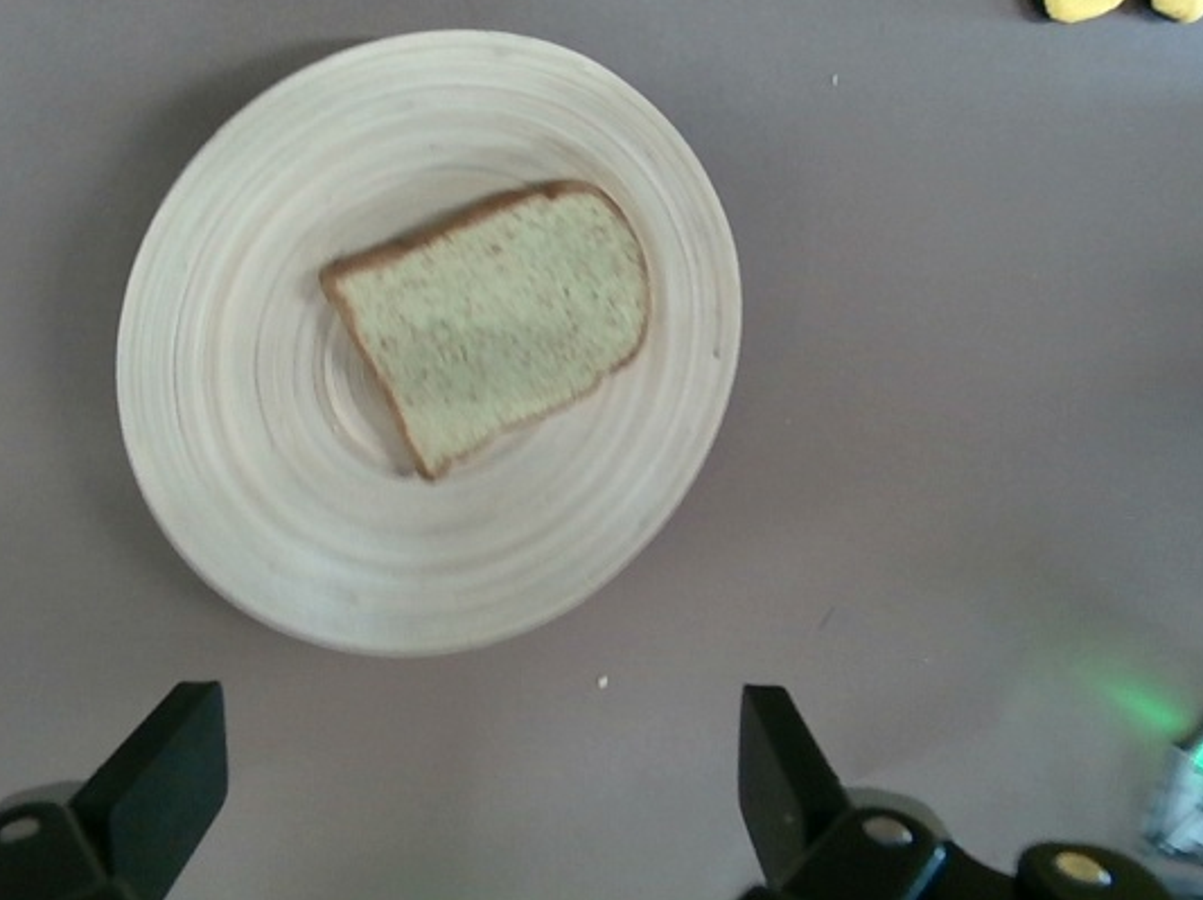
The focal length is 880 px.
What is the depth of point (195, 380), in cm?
38.4
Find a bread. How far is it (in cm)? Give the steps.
Position in the image: (497, 316)
Edge pixels: (376, 375), (636, 239)
Size in the image = √((636 - 376)² + (375 - 239)²) = 293 px
Physical size ≈ 14.1 cm
Depth = focal length × physical size / size in the image = 880 × 14.1 / 293 = 42.3 cm
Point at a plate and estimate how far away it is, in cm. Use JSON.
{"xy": [260, 445], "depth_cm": 41.1}
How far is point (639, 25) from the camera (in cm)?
44.0
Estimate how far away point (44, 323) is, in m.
0.376
